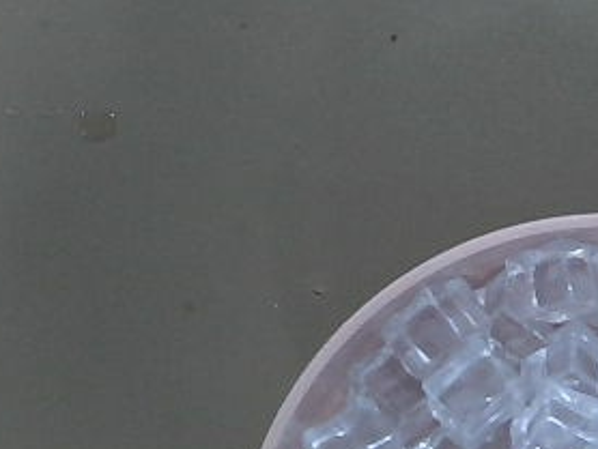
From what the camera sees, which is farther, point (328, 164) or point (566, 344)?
point (328, 164)

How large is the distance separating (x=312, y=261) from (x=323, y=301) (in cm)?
1.6

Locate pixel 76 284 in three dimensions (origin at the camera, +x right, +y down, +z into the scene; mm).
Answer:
(-82, 22, 377)

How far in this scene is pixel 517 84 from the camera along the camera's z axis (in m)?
0.35

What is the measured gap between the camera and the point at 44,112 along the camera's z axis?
374 mm

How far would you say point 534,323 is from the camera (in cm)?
29.9

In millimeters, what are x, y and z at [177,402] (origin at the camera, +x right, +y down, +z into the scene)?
(-44, 65, 375)

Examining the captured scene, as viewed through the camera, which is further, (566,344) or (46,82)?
(46,82)

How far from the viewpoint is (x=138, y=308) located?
375mm

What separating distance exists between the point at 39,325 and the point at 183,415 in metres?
0.06

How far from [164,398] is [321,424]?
91 millimetres

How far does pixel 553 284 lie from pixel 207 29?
0.16 meters

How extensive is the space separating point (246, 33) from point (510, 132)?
0.10m

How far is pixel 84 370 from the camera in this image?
1.241 ft

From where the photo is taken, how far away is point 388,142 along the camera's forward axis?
0.36 meters

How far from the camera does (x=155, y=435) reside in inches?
14.83

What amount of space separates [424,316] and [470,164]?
7.9 centimetres

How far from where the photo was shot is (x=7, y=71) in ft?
1.23

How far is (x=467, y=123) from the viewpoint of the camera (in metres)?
0.36

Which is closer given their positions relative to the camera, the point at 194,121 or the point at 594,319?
the point at 594,319

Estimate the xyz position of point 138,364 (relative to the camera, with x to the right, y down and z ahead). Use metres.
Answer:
(-0.058, 0.051, 0.376)
